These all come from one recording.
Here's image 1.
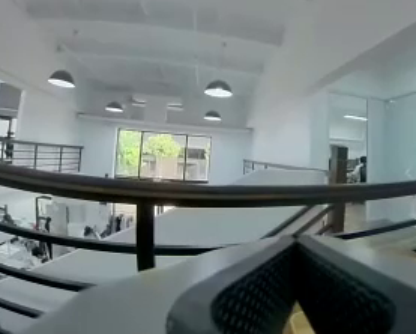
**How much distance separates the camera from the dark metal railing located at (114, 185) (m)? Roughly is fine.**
0.8

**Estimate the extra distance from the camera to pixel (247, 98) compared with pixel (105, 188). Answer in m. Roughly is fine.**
5.1

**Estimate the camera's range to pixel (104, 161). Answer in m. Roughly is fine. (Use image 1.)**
6.7

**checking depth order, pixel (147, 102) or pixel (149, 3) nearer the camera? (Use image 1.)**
pixel (149, 3)

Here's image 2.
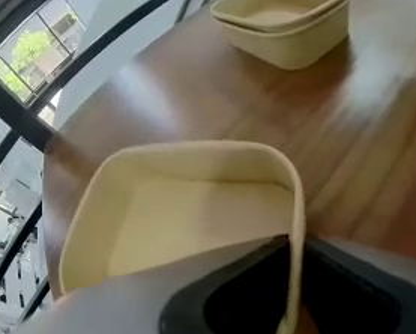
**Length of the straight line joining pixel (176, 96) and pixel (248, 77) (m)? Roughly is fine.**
0.1

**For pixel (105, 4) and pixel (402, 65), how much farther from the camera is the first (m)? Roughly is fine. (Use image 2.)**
1.5

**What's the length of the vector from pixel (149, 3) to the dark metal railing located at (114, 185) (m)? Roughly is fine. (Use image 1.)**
4.1

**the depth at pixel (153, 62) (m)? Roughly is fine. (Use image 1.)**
5.3

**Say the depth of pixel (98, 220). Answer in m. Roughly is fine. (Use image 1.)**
7.1

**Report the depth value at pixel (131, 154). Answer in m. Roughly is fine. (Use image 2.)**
0.2

